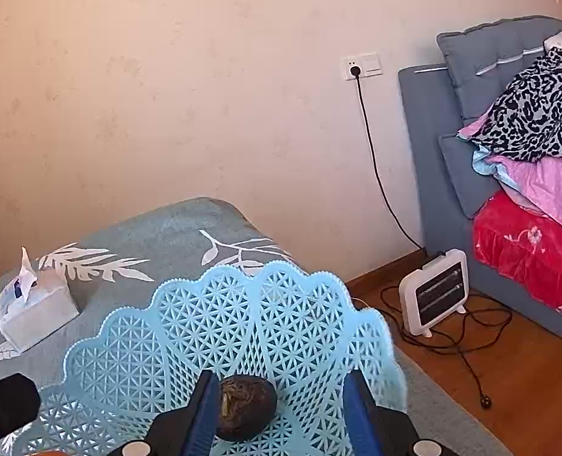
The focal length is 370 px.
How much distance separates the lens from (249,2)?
1126 mm

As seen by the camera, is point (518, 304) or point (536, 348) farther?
point (518, 304)

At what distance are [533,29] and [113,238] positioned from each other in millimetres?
1969

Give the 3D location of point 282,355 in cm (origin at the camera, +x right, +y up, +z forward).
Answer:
(0.1, -7.6, 21.4)

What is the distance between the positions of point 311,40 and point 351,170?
523 mm

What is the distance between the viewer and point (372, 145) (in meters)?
1.425

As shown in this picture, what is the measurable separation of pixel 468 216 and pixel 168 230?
46.73 inches

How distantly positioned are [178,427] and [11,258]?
1288mm

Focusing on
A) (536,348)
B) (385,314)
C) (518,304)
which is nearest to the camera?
(536,348)

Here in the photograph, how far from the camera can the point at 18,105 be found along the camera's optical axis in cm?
93.0

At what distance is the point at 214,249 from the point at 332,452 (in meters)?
0.314

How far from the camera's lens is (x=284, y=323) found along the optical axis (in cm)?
21.9

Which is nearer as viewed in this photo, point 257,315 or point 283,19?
point 257,315

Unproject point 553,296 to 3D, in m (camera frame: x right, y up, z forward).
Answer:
(0.883, -0.182, 0.948)

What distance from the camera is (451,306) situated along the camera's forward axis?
1.267m

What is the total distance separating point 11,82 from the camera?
2.947ft

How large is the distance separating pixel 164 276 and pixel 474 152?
121.7 cm

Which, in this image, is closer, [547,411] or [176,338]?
[176,338]

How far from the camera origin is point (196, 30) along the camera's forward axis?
3.579 ft

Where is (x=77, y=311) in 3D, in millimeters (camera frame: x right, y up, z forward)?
(-232, -87, 369)

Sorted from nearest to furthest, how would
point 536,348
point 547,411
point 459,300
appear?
point 547,411 < point 536,348 < point 459,300

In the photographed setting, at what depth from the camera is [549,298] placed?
0.973 metres

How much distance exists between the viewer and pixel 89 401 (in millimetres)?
201
